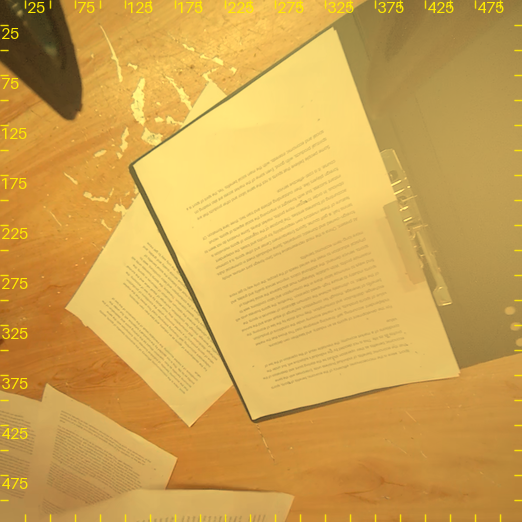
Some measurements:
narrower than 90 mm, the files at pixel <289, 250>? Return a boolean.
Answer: False
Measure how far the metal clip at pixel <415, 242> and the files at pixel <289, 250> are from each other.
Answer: The distance separating the metal clip at pixel <415, 242> and the files at pixel <289, 250> is roughly 110 mm.
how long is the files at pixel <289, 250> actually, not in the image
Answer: The estimated length of the files at pixel <289, 250> is 305 mm.
